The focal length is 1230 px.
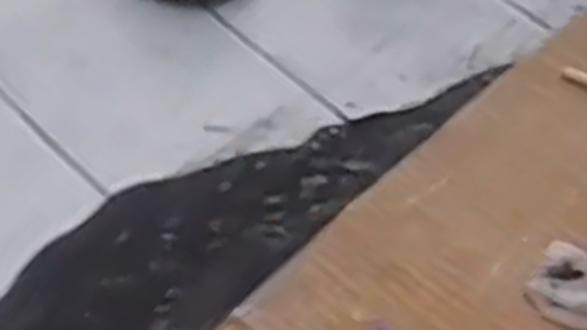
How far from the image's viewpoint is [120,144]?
2.133 ft

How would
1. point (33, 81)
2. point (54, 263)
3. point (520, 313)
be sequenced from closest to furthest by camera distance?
point (520, 313)
point (54, 263)
point (33, 81)

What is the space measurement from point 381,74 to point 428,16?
0.184ft

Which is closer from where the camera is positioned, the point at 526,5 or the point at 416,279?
the point at 416,279

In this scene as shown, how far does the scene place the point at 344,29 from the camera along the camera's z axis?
71.9 cm

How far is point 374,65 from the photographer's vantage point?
2.299ft

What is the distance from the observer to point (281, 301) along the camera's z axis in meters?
0.544

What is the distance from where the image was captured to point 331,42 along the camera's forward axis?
712 millimetres

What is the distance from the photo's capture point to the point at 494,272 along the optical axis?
56.1 cm

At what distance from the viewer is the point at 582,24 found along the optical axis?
25.82 inches

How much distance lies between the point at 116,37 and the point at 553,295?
29.8 cm

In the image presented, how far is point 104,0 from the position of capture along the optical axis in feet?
2.366

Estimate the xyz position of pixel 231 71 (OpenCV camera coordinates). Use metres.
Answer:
(-0.034, -0.051, 0.688)

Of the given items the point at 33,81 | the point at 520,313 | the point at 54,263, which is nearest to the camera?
the point at 520,313

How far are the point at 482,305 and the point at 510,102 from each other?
0.125 metres

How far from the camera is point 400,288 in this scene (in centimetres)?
55.2

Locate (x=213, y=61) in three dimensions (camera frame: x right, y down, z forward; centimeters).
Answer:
(-4.4, -5.7, 69.4)

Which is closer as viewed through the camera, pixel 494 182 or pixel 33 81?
pixel 494 182

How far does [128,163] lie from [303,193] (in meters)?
0.092

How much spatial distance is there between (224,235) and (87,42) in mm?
157

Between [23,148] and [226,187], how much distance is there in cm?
10.9

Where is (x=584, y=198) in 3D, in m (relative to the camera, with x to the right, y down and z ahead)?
(0.141, 0.016, 0.586)

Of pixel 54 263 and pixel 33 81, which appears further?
pixel 33 81
